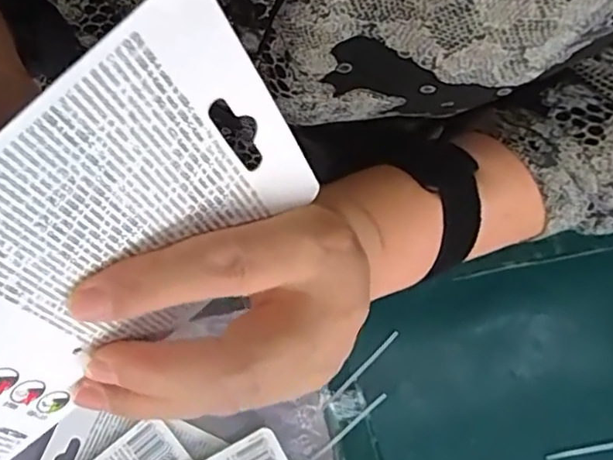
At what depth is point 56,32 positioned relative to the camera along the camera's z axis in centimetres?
26.3

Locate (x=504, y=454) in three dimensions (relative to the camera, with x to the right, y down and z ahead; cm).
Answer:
(10.9, 13.0, 37.4)

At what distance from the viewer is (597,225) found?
1.106 ft

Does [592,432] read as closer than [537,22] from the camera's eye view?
No

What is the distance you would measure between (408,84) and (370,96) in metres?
0.017

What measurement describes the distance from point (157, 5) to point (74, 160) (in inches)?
1.67

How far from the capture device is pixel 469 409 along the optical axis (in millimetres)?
392

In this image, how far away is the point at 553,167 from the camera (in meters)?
0.305

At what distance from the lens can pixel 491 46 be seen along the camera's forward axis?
22.2 centimetres

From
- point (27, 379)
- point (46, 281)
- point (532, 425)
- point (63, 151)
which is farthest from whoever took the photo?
point (532, 425)

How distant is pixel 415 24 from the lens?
0.711 ft

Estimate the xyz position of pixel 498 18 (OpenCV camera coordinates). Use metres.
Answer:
(0.061, -0.072, 0.213)

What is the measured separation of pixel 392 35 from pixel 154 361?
14.5cm

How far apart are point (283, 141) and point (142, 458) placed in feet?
0.730

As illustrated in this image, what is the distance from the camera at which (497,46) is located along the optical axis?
222mm

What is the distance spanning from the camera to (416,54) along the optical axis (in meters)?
0.226

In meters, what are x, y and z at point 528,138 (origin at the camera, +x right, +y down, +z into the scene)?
(0.102, -0.045, 0.309)

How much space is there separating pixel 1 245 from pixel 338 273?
0.104 m

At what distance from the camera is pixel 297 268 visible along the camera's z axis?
7.14 inches

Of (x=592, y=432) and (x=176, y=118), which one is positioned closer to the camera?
(x=176, y=118)

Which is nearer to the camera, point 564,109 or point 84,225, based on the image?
point 84,225

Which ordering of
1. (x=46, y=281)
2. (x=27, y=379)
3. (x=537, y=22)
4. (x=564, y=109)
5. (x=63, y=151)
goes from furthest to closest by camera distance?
(x=564, y=109) → (x=537, y=22) → (x=27, y=379) → (x=46, y=281) → (x=63, y=151)

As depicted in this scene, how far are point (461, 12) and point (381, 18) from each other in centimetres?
2.6
